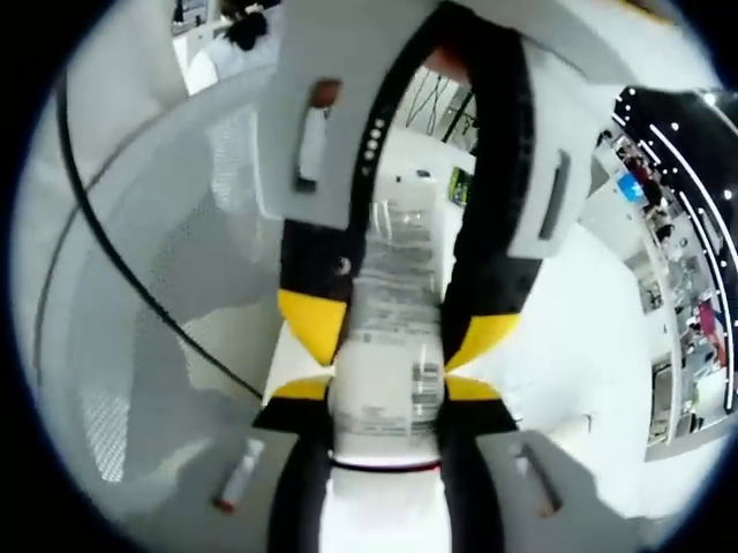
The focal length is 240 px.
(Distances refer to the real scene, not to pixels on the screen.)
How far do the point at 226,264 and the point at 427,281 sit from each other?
0.206m

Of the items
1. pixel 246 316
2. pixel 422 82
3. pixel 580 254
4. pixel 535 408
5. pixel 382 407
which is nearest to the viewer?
pixel 382 407

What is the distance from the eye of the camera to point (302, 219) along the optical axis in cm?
5.2

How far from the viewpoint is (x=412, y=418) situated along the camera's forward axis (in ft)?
0.234

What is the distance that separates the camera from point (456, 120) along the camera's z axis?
1335mm

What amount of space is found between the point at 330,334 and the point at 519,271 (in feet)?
0.203

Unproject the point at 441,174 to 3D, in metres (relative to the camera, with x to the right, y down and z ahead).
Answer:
(0.093, -0.159, 0.373)

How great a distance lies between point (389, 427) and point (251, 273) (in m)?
0.200

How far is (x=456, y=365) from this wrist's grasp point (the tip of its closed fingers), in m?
0.044

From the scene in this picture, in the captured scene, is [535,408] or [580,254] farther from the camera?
[580,254]

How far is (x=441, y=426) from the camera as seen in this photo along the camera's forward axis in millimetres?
72

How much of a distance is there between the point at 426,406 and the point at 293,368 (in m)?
0.151

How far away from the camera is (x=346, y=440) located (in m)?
0.066

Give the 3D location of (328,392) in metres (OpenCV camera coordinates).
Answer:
(-0.023, 0.049, 0.086)

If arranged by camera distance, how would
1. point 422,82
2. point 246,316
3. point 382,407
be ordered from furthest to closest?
point 422,82, point 246,316, point 382,407

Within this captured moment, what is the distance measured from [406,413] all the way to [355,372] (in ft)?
0.074

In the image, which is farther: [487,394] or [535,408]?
[535,408]

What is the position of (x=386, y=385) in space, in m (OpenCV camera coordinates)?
(0.001, 0.039, 0.075)

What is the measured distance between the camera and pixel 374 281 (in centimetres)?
9.4

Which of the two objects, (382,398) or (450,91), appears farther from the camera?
(450,91)

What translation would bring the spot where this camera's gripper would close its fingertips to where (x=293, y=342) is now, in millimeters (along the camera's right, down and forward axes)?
(-92, 9, 69)

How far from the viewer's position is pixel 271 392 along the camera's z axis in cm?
17.1

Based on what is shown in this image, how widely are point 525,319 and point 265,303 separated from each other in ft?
1.042

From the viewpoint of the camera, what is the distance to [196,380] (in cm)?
15.2

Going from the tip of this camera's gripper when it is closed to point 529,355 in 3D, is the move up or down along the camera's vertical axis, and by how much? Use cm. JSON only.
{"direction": "down", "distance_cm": 5.8}

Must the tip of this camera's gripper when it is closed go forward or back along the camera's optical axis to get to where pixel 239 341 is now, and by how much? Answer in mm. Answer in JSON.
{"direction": "forward", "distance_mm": 55}

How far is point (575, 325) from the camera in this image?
0.324m
